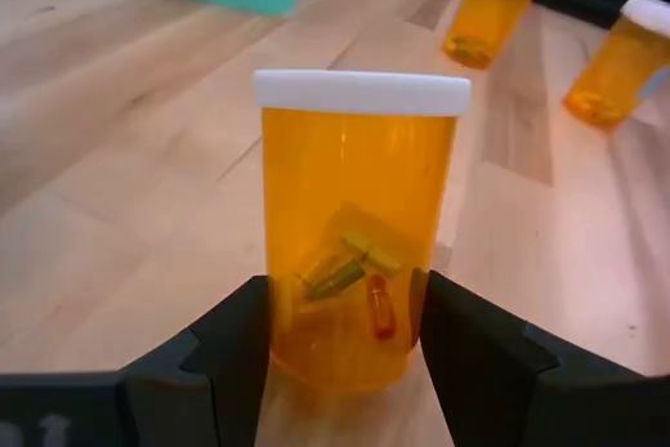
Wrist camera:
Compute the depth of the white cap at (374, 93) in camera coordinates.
around 7.0 cm

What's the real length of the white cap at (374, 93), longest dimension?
around 3.8 cm

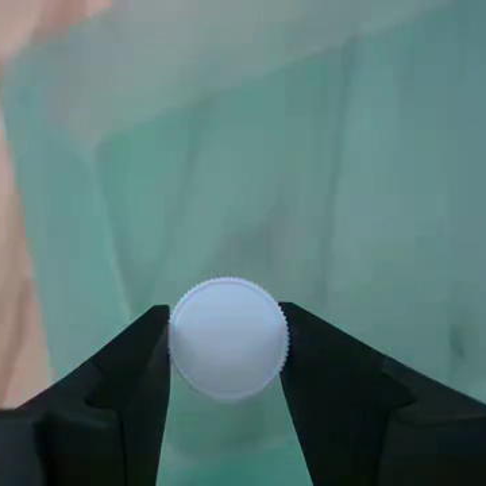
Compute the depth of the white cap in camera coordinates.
around 9.9 cm

